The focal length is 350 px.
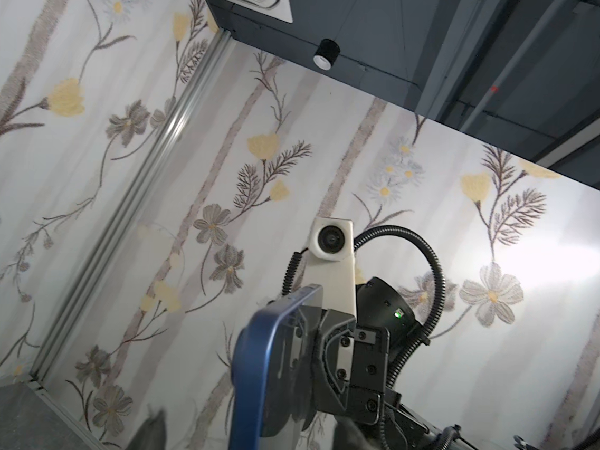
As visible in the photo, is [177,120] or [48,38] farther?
[177,120]

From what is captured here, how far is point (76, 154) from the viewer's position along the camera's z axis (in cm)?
67.4

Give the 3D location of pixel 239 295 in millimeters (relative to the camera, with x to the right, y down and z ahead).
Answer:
(-145, 154, 809)

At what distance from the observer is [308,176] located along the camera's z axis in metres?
0.840

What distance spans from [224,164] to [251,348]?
81.4 centimetres

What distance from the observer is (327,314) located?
265 millimetres

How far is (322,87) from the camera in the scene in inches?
34.47

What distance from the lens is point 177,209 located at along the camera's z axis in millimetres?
859

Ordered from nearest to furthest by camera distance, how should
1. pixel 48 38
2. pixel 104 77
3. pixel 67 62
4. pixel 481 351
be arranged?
pixel 48 38 < pixel 67 62 < pixel 104 77 < pixel 481 351

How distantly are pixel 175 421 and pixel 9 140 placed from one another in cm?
63.8

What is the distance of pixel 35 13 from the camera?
0.496 m

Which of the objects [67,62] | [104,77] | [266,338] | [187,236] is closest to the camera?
[266,338]

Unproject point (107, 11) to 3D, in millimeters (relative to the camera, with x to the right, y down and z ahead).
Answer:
(-355, -368, 606)

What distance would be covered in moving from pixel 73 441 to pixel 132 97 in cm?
69.7

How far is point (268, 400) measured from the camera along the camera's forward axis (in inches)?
3.66

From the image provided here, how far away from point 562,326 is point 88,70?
1.007m

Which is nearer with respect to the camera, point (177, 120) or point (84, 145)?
point (84, 145)

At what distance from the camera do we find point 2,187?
55.9 cm

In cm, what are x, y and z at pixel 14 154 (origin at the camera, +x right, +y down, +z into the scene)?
(-50.2, -11.7, 55.4)

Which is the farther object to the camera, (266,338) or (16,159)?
(16,159)

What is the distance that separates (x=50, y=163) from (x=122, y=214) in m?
0.245

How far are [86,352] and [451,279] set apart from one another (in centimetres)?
86.5

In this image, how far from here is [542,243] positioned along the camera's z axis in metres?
0.779
